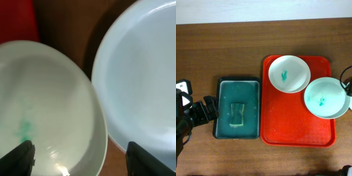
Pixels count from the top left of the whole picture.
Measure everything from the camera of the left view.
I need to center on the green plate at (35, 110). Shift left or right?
From what I can see, left.
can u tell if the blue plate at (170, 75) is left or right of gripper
Right.
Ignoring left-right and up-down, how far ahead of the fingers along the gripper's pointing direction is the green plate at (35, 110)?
10.7 cm or so.
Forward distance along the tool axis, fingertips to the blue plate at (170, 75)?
9.4 cm in the pointing direction.
